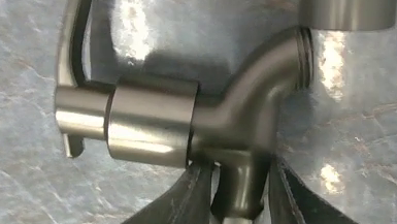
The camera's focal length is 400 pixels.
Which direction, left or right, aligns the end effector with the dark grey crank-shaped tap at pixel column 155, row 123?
Left
